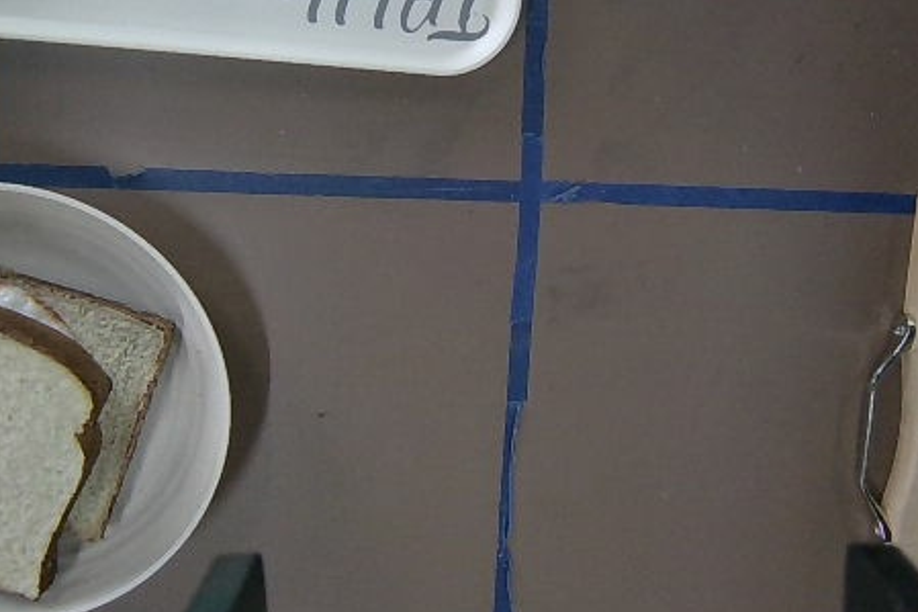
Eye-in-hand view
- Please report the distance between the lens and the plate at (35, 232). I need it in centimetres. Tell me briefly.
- Along the camera's viewing axis, the plate at (35, 232) is 41.6 cm out.
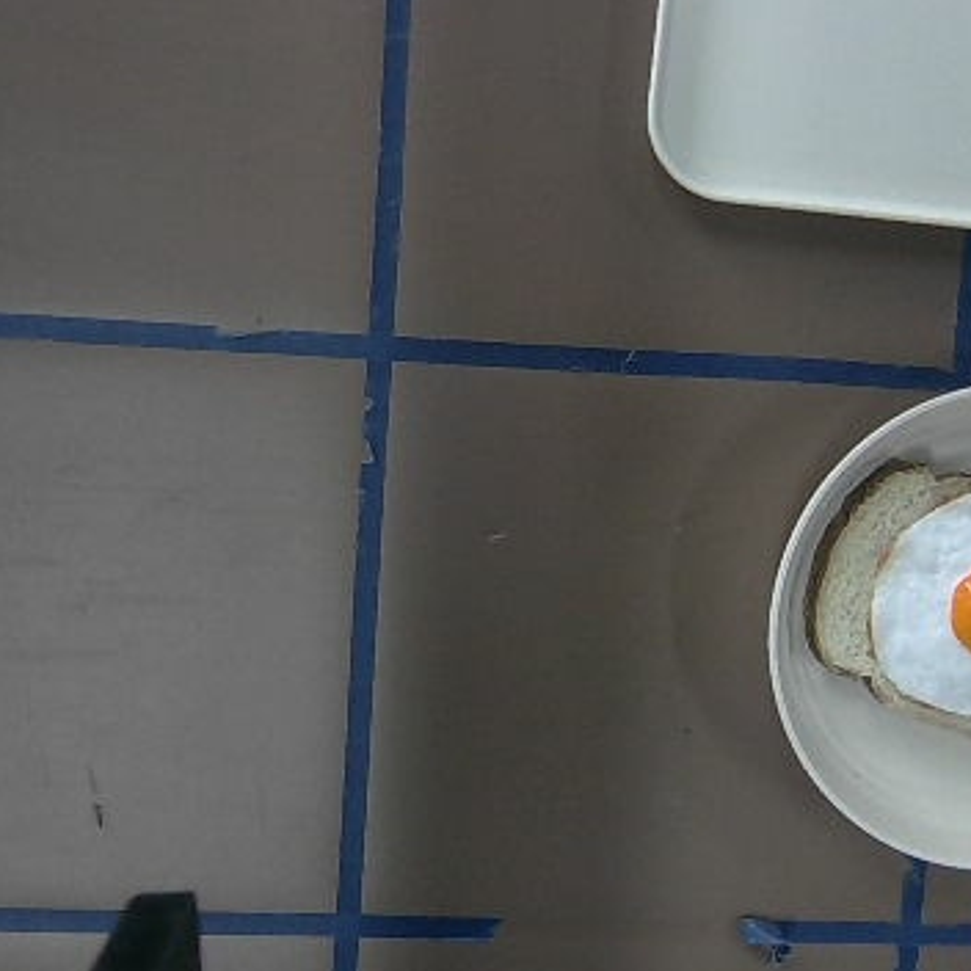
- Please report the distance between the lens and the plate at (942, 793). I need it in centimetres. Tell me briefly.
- Along the camera's viewing axis, the plate at (942, 793) is 53.7 cm out.
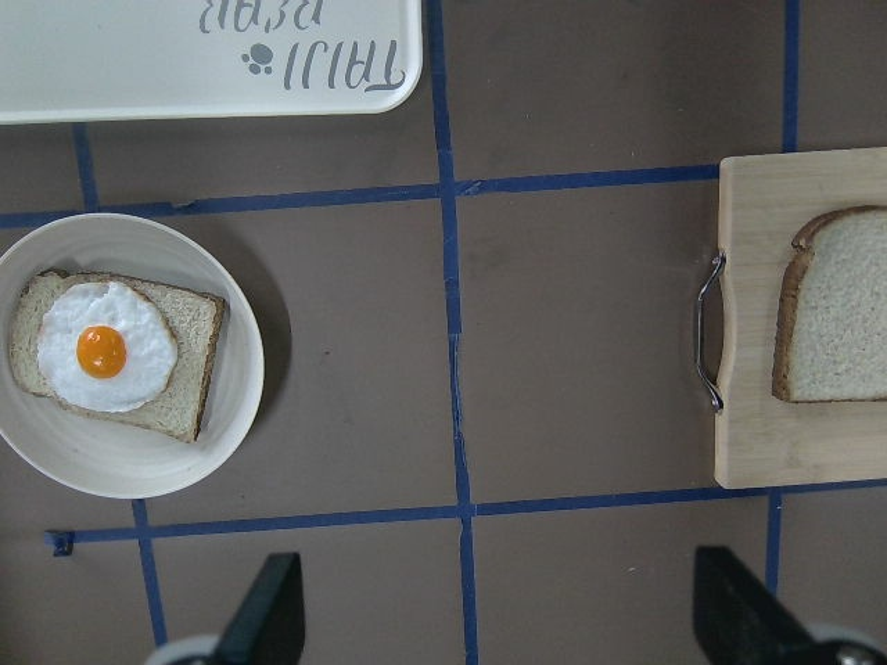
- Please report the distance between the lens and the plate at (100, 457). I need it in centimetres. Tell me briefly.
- Along the camera's viewing axis, the plate at (100, 457) is 46.4 cm out.
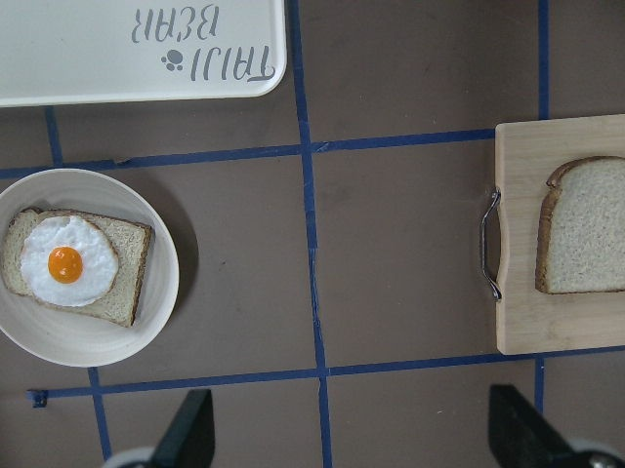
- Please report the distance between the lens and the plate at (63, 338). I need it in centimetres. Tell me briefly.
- Along the camera's viewing axis, the plate at (63, 338) is 46.7 cm out.
